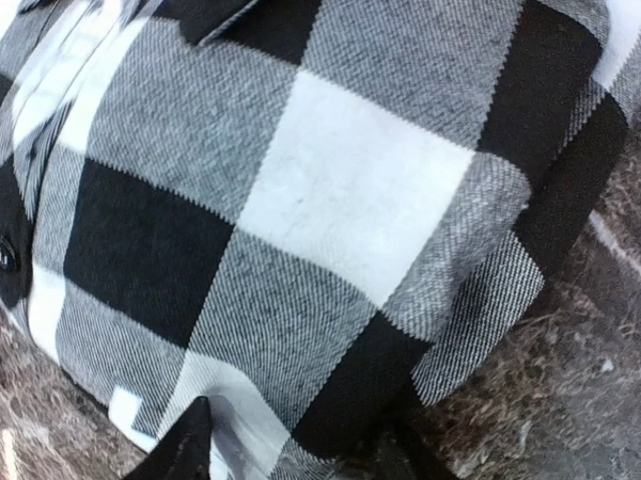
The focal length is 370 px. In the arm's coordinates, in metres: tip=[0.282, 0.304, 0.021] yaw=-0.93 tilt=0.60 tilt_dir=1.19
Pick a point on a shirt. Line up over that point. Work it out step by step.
Shirt: pixel (279, 195)
Going straight down, the gripper lands at: (290, 413)
Error right in the image ≈ 0.007 m, after correcting for the viewing angle (in raw pixels, the point is left of the landing spot)
Error up in the image ≈ 0.057 m
Image right, in the arm's axes = (cos(yaw), sin(yaw)) = (cos(-0.93), sin(-0.93)) = (0.598, -0.802)
Image up, in the arm's axes = (-sin(yaw), cos(yaw)) = (0.802, 0.598)
Move = error right × image right + error up × image up = 0.007 × (0.598, -0.802) + 0.057 × (0.802, 0.598) = (0.050, 0.028) m
Target = tip + move = (0.282, 0.304) + (0.050, 0.028) = (0.332, 0.332) m
Length of the move = √(0.050² + 0.028²) = 0.057 m
Lined up before moving (within 0.02 m)? 0.057 ≥ 0.02, so no
